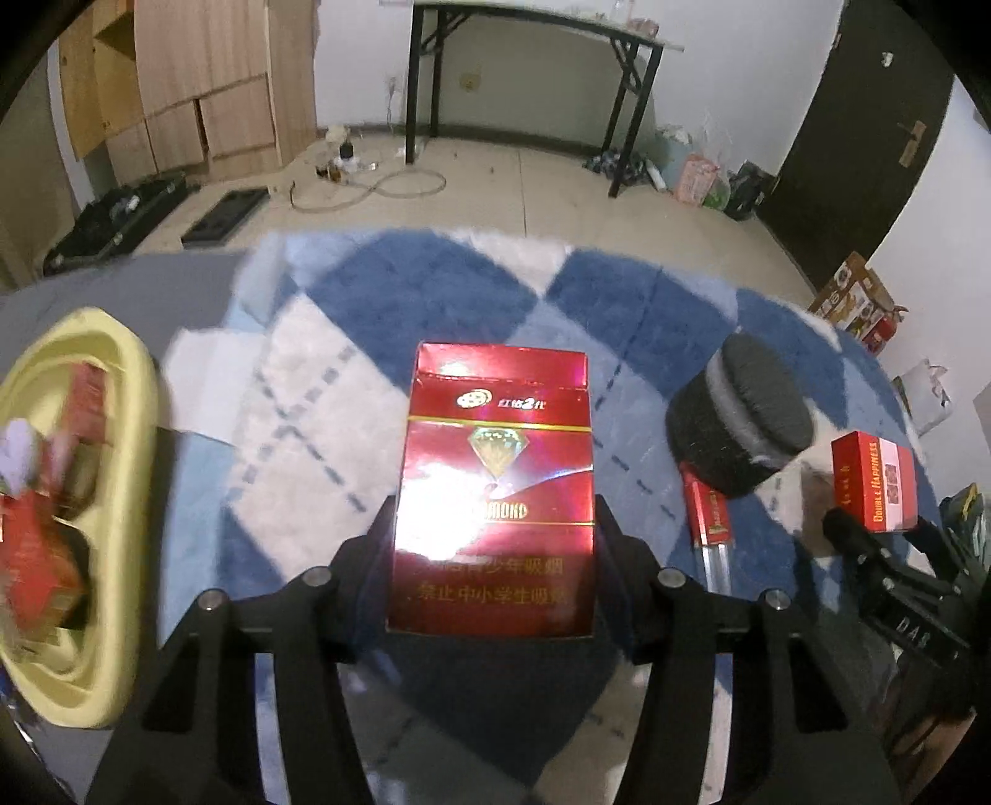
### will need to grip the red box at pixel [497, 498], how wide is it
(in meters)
I'd say 0.052 meters.

